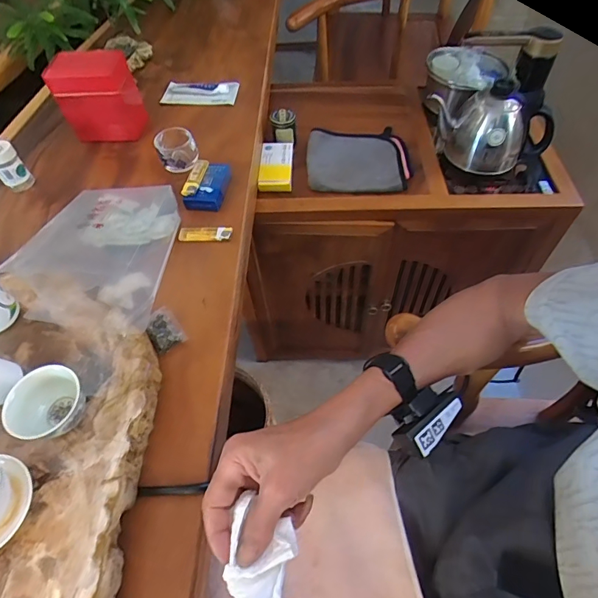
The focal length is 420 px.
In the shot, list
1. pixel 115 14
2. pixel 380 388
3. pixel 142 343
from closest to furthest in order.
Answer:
pixel 380 388 < pixel 142 343 < pixel 115 14

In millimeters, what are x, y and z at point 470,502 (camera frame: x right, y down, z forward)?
(201, 239, 497)

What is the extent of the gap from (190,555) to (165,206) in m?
0.452

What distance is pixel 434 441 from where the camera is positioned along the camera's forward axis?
0.379 meters

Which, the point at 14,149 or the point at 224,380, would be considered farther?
the point at 14,149

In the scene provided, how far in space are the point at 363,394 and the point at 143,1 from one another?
1.194 metres

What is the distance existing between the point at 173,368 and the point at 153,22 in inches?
37.64

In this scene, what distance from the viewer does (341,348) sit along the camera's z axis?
1147 mm

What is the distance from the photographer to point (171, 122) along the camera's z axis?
0.814m

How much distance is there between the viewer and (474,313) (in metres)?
0.439

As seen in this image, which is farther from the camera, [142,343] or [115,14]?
[115,14]

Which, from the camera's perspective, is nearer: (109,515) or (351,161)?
(109,515)

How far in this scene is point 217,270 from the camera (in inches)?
23.34

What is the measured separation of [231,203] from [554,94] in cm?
60.0

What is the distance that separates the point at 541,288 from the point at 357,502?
0.320 meters

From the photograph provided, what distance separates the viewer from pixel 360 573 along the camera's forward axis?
480 millimetres

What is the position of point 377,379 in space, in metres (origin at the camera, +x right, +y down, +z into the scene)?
(0.070, 0.072, 0.381)

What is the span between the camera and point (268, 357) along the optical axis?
47.14 inches

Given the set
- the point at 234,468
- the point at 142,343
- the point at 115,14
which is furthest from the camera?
the point at 115,14

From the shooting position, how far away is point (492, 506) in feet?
1.510

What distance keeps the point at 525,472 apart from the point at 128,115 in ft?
2.646

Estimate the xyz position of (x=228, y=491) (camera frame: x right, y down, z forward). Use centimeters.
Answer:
(-5.6, 15.3, 33.8)

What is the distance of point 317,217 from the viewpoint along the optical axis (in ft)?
2.504
